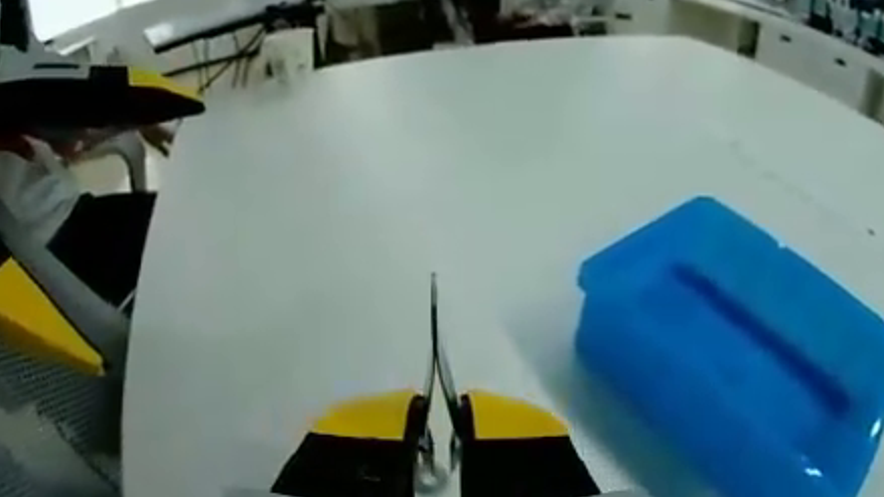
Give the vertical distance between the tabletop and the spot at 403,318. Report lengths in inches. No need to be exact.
Relative to the tabletop, the height of the spot at 403,318 is 0 in.
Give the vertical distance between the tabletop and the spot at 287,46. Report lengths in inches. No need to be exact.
Relative to the tabletop, the height of the spot at 287,46 is 3 in.
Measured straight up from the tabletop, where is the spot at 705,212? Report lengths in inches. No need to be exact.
Measured up from the tabletop, the spot at 705,212 is at 2 in.
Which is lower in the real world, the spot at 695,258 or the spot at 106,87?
The one that's lower is the spot at 695,258.
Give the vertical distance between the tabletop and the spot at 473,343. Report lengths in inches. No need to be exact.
The spot at 473,343 is 0 in above the tabletop.
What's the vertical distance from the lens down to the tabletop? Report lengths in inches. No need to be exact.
The lens's height over the tabletop is 7 in.
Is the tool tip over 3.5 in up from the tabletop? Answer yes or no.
no
